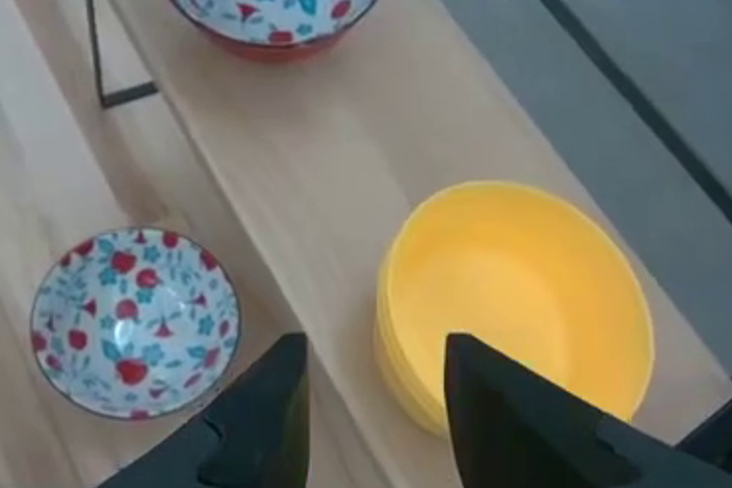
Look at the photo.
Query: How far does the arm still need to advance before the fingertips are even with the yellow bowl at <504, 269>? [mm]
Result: 197 mm along the approach axis.
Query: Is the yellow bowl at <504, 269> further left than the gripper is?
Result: nope
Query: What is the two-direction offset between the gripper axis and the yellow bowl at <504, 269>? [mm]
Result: You'd move 82 mm right and 68 mm down.
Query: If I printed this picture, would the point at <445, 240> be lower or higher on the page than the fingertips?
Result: In the picture, the point at <445, 240> appears higher than the fingertips.
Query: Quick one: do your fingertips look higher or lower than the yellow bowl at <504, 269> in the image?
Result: In the image, the fingertips appear lower than the yellow bowl at <504, 269>.
